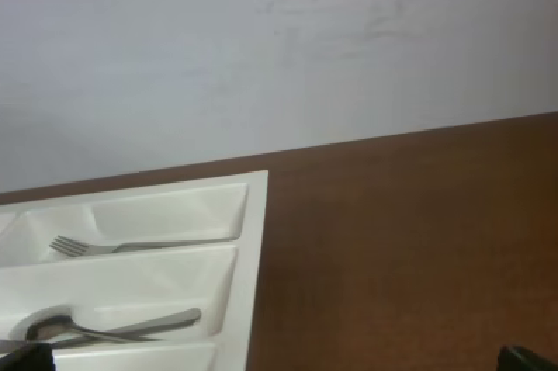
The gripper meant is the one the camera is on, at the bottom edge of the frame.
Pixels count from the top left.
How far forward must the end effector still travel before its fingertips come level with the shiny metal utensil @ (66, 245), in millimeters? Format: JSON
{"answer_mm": 347}
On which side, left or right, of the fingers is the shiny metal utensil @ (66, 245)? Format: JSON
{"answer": "left"}
